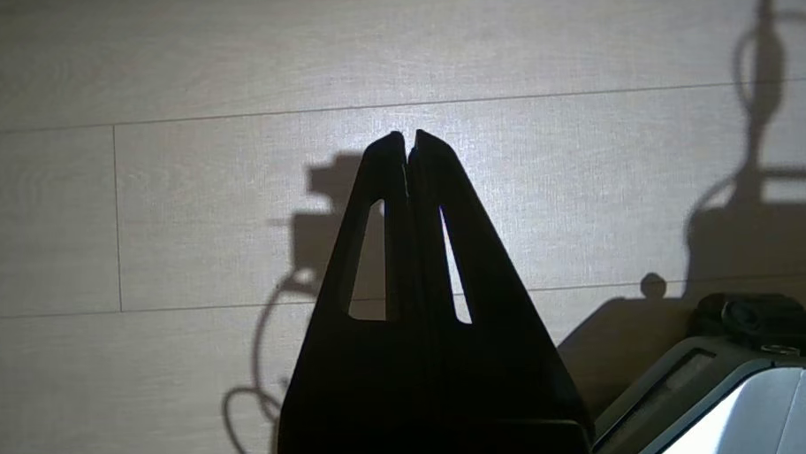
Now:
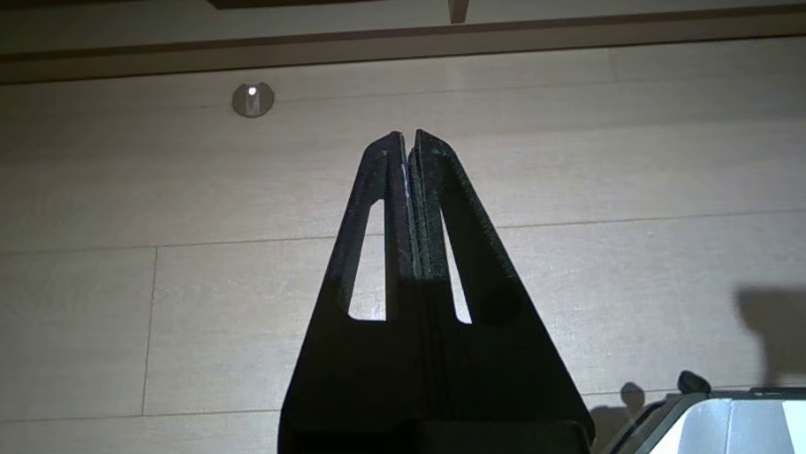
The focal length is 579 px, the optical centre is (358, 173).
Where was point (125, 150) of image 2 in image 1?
[56, 2]
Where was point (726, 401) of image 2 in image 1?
[795, 371]
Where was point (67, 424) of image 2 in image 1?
[42, 320]
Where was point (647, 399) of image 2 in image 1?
[668, 291]
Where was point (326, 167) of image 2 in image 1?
[310, 22]
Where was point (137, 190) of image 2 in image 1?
[79, 55]
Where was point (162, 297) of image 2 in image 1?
[126, 185]
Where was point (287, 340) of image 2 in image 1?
[273, 230]
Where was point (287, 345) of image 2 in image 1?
[273, 236]
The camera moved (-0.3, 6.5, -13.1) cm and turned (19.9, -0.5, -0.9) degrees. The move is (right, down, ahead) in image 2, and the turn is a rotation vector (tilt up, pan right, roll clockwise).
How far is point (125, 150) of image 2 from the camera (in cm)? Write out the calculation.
Same point in image 1: (56, 2)
Lens distortion: small
Corrected for the turn = (56, 2) rotated by (-19.9, 0.5, 0.9) degrees = (75, 204)
Parallax in y = 204 − 150 = 54 px
Pixels from centre = 204 − 173 = 31 px
Depth = (focal length × move down − pixels from centre × move ahead) ÷ parallax = (579 × 6.5 − 31 × (-13.1)) ÷ 54 = (3763.5 − (-406.1)) ÷ 54 = 4169.6 ÷ 54 = 77.2 cm
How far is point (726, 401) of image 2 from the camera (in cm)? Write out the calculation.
Same point in image 1: (795, 371)
Lens distortion: small
Corrected for the turn = (795, 371) rotated by (-19.9, 0.5, 0.9) degrees = (894, 650)
Parallax in y = 650 − 401 = 249 px
Pixels from centre = 650 − 173 = 477 px
Depth = (focal length × move down − pixels from centre × move ahead) ÷ parallax = (579 × 6.5 − 477 × (-13.1)) ÷ 249 = (3763.5 − (-6248.7)) ÷ 249 = 10012.2 ÷ 249 = 40.2 cm
